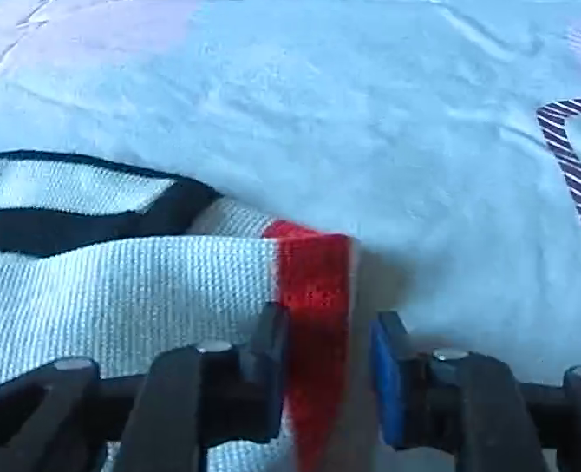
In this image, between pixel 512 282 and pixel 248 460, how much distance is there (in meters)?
0.094

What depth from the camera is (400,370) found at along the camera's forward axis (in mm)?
101

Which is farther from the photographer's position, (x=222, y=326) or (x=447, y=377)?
(x=222, y=326)

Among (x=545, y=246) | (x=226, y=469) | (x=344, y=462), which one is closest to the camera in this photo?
(x=226, y=469)

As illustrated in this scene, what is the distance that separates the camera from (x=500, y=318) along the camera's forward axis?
0.169 metres

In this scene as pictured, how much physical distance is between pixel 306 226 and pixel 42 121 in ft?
0.412

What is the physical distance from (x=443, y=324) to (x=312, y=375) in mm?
43

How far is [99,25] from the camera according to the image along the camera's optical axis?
30.6cm

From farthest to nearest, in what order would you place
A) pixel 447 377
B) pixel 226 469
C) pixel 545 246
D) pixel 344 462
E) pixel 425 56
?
pixel 425 56 → pixel 545 246 → pixel 344 462 → pixel 226 469 → pixel 447 377

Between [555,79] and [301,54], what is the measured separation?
0.110 metres

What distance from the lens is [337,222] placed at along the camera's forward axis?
19.7cm

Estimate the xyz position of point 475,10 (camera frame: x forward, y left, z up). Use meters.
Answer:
(0.293, -0.090, 0.109)

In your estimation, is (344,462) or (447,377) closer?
(447,377)

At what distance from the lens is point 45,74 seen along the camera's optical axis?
27.6 centimetres

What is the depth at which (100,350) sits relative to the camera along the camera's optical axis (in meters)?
0.148

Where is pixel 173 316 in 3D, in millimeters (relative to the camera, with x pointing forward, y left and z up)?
(154, 28, -20)

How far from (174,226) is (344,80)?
10.5cm

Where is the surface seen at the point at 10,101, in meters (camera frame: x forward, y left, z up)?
(0.261, 0.124, 0.057)

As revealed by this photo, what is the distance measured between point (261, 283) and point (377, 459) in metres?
0.051

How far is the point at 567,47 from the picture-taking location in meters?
0.267

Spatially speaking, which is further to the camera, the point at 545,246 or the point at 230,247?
the point at 545,246

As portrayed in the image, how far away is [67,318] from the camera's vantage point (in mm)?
156

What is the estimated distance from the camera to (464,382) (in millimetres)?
90
